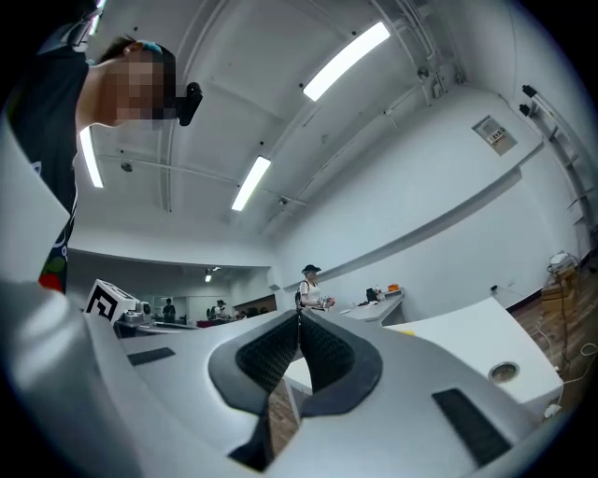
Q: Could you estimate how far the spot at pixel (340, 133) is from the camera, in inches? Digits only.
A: 80.3
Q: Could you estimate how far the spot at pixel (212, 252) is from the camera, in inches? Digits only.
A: 118.3
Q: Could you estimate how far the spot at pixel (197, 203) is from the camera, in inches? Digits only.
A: 110.4
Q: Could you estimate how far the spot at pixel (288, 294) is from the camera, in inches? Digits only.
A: 138.1
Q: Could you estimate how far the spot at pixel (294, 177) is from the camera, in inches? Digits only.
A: 109.5
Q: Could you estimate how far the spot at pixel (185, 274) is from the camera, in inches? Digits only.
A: 191.6
